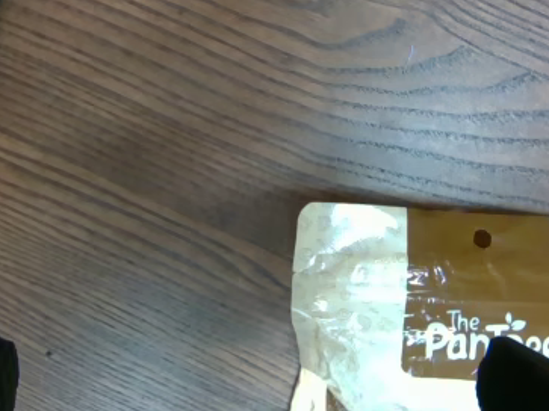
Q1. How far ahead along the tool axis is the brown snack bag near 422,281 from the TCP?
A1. 3.2 inches.

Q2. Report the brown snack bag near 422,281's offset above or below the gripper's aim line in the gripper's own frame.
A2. 1.7 inches down.

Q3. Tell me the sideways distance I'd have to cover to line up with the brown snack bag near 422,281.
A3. 2.8 inches to the right.

